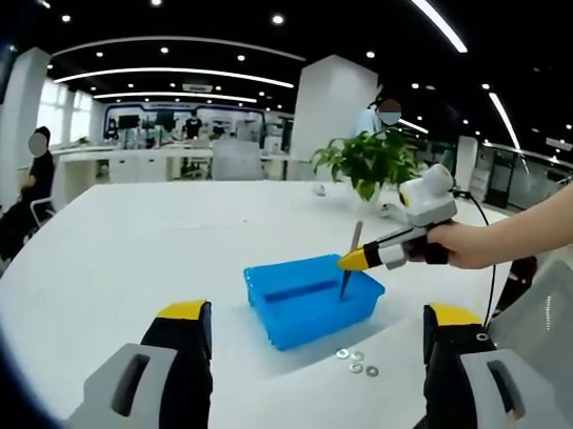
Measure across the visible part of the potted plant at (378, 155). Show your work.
Real span ≈ 31.7 cm
Endpoints: (334, 181), (405, 140)
Span in the image = sqrt((405 - 334)^2 + (181 - 140)^2) = 82 px
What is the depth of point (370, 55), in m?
2.90
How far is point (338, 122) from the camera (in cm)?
308.3
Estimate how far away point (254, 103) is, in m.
4.92
